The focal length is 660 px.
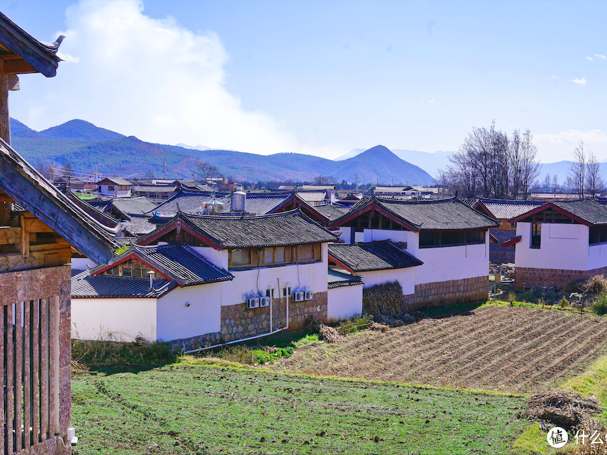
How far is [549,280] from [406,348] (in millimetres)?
16029

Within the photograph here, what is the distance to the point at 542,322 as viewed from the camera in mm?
25182

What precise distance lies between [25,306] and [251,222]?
15119 millimetres

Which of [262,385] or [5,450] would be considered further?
[262,385]

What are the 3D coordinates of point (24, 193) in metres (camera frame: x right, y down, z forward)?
(-2.51, -0.31, 6.00)

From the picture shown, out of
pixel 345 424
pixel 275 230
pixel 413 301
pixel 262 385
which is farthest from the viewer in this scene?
pixel 413 301

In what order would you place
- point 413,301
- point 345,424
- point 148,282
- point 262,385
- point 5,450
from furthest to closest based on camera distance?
1. point 413,301
2. point 148,282
3. point 262,385
4. point 345,424
5. point 5,450

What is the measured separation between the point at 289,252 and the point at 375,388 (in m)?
7.39

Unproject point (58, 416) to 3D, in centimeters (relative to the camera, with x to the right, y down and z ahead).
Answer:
(-256, 198, 696)

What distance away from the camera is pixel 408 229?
27138 mm

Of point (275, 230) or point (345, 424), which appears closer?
point (345, 424)

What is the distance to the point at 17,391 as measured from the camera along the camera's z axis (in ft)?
21.5

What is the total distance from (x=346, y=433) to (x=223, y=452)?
2.33 m

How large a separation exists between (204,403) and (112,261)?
21.3 ft

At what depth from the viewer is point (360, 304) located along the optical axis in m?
24.0

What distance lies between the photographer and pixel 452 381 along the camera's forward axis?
16.5m

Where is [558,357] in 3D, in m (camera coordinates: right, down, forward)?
(7.60, 3.88, 19.53)

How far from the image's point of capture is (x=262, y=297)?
20.1m

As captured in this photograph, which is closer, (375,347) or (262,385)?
(262,385)

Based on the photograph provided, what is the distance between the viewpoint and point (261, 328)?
20.2 meters

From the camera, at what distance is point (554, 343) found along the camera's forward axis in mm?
21513

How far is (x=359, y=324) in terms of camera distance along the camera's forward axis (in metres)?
23.0

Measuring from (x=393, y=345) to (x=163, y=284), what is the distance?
7.51 metres
